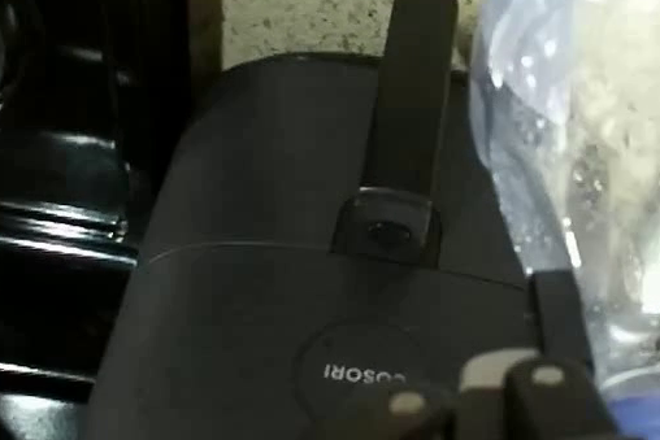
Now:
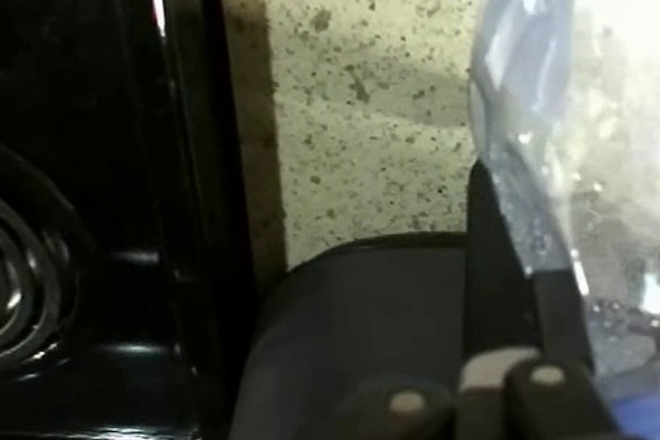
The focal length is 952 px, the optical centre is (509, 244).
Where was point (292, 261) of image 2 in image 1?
[226, 64]
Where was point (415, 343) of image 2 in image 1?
[329, 144]
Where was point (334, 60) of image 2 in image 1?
out of view
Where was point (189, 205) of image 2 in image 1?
out of view
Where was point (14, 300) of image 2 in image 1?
out of view
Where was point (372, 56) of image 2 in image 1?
out of view
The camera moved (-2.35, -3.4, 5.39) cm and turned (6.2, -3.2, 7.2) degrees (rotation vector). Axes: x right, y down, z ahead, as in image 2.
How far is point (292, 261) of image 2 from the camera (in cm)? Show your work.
In image 1: (226, 64)
Lens distortion: small
With the camera's turn undone = (226, 64) rotated by (-6.2, 3.2, -7.2) degrees = (273, 203)
Shift in y = 203 - 261 = -58 px
Pixels from centre = 203 - 244 = -41 px
Depth = (focal length * move down - pixels from centre * move ahead) / shift = (952 * (-3.4) - (-41) * 5.39) / (-58) = (-3236.8 - (-220.99)) / (-58) = -3015.81 / (-58) = 52.0 cm
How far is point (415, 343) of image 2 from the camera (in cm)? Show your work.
In image 1: (329, 144)
Lens distortion: small
With the camera's turn undone = (329, 144) rotated by (-6.2, 3.2, -7.2) degrees = (380, 267)
Shift in y = 267 - 343 = -76 px
Pixels from centre = 267 - 244 = 23 px
Depth = (focal length * move down - pixels from centre * move ahead) / shift = (952 * (-3.4) - 23 * 5.39) / (-76) = (-3236.8 - 123.97) / (-76) = -3360.77 / (-76) = 44.2 cm
